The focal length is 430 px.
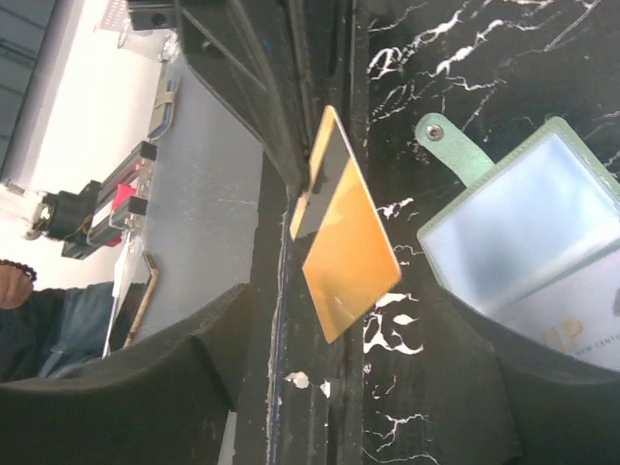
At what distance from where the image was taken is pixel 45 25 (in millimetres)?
2269

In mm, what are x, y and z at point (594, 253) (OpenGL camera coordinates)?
(126, -9, -182)

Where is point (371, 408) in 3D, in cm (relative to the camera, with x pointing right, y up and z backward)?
(4.0, -11.3, -27.4)

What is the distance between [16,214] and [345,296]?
103.1 centimetres

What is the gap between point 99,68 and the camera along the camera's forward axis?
2.292 m

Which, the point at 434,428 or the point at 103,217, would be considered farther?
the point at 103,217

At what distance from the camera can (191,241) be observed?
0.580 metres

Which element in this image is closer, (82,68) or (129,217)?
(129,217)

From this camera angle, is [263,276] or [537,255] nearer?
[537,255]

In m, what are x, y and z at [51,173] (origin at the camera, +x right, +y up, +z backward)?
(-1.202, 0.275, -2.105)

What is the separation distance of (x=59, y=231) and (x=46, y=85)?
1574 mm

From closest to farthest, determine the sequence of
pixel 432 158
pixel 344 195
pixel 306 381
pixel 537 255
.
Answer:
1. pixel 344 195
2. pixel 537 255
3. pixel 432 158
4. pixel 306 381

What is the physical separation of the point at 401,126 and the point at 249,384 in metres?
0.254

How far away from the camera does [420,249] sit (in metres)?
0.274

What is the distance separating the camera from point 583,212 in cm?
19.0

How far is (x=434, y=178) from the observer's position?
0.281m

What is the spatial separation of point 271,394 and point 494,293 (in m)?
0.214

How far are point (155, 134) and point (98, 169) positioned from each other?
157.3cm

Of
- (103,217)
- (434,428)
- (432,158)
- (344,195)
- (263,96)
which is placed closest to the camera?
(344,195)

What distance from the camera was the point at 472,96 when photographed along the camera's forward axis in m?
0.273

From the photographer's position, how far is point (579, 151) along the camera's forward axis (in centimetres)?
19.9

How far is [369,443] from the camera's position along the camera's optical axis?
0.880 ft

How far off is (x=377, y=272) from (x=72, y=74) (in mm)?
2548
